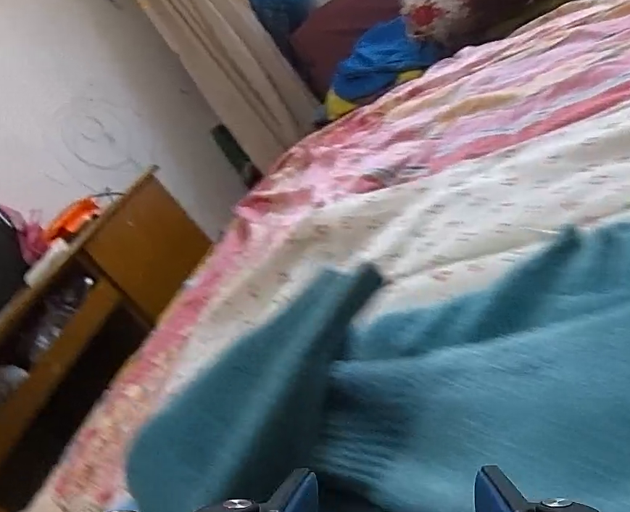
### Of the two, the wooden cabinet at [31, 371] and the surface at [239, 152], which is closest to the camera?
The wooden cabinet at [31, 371].

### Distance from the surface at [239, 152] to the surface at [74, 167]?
0.82 metres.

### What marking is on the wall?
There is a faint, scribbled circular drawing on the wall.

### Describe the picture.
A teal garment lies on a bed with patterned covers, with a wooden piece of furniture at the left, a curtain behind and gripper tips at the bottom edge.

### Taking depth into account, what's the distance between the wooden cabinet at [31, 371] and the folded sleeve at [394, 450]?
1.12 metres.

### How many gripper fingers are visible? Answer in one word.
Two

